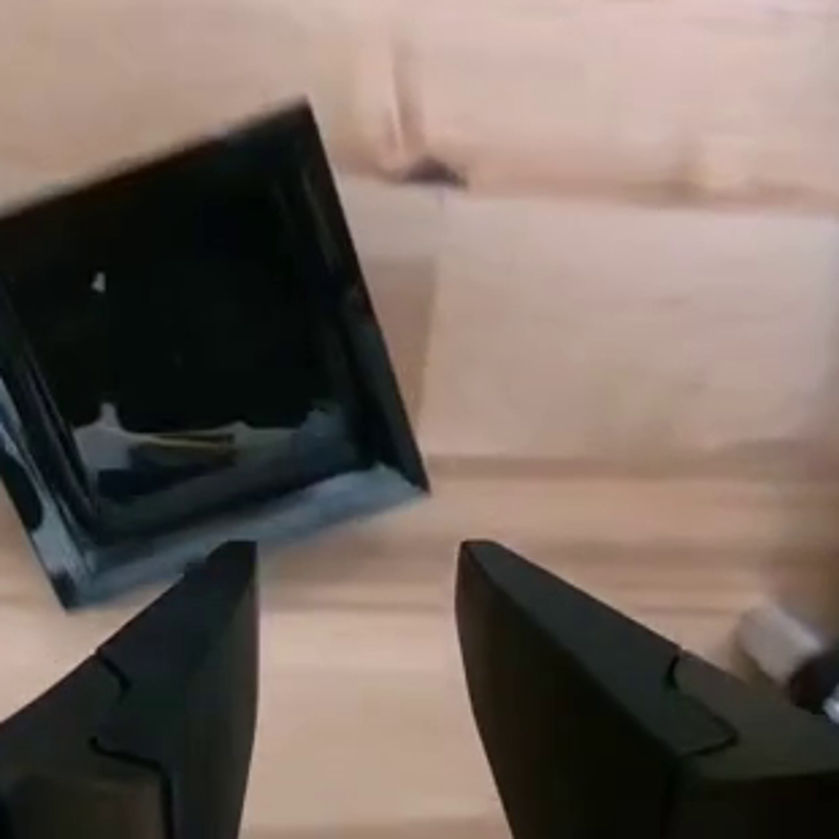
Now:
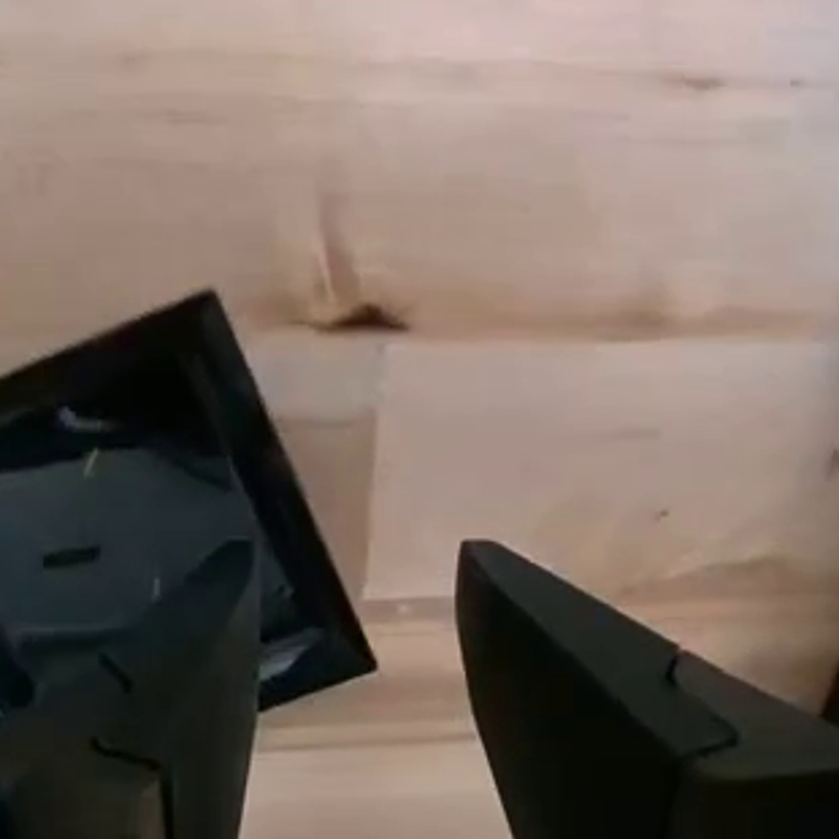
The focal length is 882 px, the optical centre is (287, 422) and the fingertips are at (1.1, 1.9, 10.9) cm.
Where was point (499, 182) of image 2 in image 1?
[551, 51]
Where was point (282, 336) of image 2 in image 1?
[357, 181]
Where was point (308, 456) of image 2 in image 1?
[379, 295]
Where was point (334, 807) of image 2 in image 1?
[367, 677]
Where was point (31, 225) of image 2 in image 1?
[144, 61]
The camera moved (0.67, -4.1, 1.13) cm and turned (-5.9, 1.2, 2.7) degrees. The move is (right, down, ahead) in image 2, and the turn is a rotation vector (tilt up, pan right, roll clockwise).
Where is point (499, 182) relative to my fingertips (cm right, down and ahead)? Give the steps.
Match in image 1: (551, 51)
Lens distortion: small
Corrected for the turn = (551, 51) rotated by (5.9, -1.2, -2.7) degrees = (523, -71)
Parallax in y = -71 - 182 = -253 px
Pixels from centre = -71 - 422 = -493 px
Depth = (focal length * move down - pixels from centre * move ahead) / parallax = (882 * (-4.1) - (-493) * 1.13) / (-253) = (-3616.2 - (-557.09)) / (-253) = -3059.11 / (-253) = 12.1 cm
Right of the camera = (x - centre x) * depth / focal length = (499 - 287) * 12.1 / 882 = 2.9 cm
Down from the camera = (y - centre y) * depth / focal length = (182 - 422) * 12.1 / 882 = -3.3 cm
Offset = (right, down, depth) - fingertips = (2.9, -3.3, 12.1) - (1.1, 1.9, 10.9) = (1.8, -5.2, 1.2) cm
Between the fingers? no
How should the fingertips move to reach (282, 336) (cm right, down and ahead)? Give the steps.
Match in image 1: (357, 181)
Lens distortion: small
Corrected for the turn = (357, 181) rotated by (5.9, -1.2, -2.7) degrees = (327, 78)
Parallax in y = 78 - 336 = -258 px
Pixels from centre = 78 - 422 = -344 px
Depth = (focal length * move down - pixels from centre * move ahead) / parallax = (882 * (-4.1) - (-344) * 1.13) / (-258) = (-3616.2 - (-388.72)) / (-258) = -3227.48 / (-258) = 12.5 cm
Right of the camera = (x - centre x) * depth / focal length = (282 - 287) * 12.5 / 882 = -0.1 cm
Down from the camera = (y - centre y) * depth / focal length = (336 - 422) * 12.5 / 882 = -1.2 cm
Offset = (right, down, depth) - fingertips = (-0.1, -1.2, 12.5) - (1.1, 1.9, 10.9) = (-1.2, -3.1, 1.6) cm
Between the fingers? no
